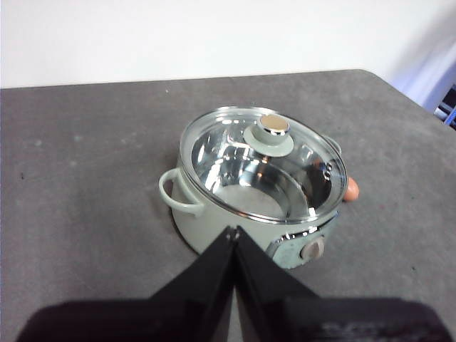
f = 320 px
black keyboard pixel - Not in frame
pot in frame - Y
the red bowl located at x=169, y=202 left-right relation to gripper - Not in the image
